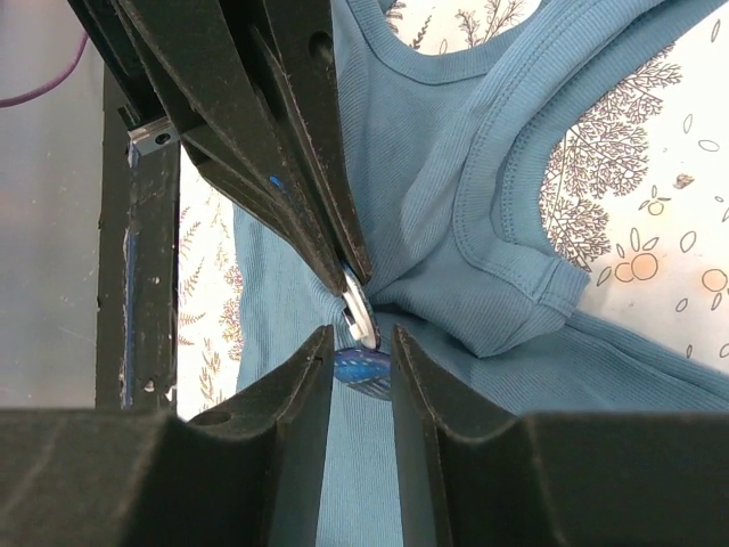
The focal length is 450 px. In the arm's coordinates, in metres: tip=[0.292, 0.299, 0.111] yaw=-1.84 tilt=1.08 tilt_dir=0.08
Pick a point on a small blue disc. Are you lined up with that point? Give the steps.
Small blue disc: at (360, 369)
Spot straight below the gripper: (436, 333)
Gap right in the image ≈ -0.016 m
Gap up in the image ≈ -0.014 m
Image right, in the arm's axes = (cos(yaw), sin(yaw)) = (cos(-1.84), sin(-1.84)) = (-0.266, -0.964)
Image up, in the arm's axes = (-sin(yaw), cos(yaw)) = (0.964, -0.266)
Move = gap right × image right + gap up × image up = -0.016 × (-0.266, -0.964) + (-0.014) × (0.964, -0.266) = (-0.009, 0.019) m
New position = tip + move = (0.292, 0.299) + (-0.009, 0.019) = (0.283, 0.318) m
Length of the move = √((-0.009)² + 0.019²) = 0.021 m
Lined up (within 0.02 m)? 0.021 ≥ 0.02, so no
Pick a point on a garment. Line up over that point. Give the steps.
Garment: at (451, 133)
Spot straight below the gripper: (436, 333)
Gap right in the image ≈ 0.011 m
Gap up in the image ≈ 0.089 m
Image right, in the arm's axes = (cos(yaw), sin(yaw)) = (cos(-1.84), sin(-1.84)) = (-0.266, -0.964)
Image up, in the arm's axes = (-sin(yaw), cos(yaw)) = (0.964, -0.266)
Move = gap right × image right + gap up × image up = 0.011 × (-0.266, -0.964) + 0.089 × (0.964, -0.266) = (0.083, -0.034) m
New position = tip + move = (0.292, 0.299) + (0.083, -0.034) = (0.375, 0.265) m
Length of the move = √(0.083² + (-0.034)²) = 0.090 m
Lined up to begin with (within 0.02 m)? 0.090 ≥ 0.02, so no
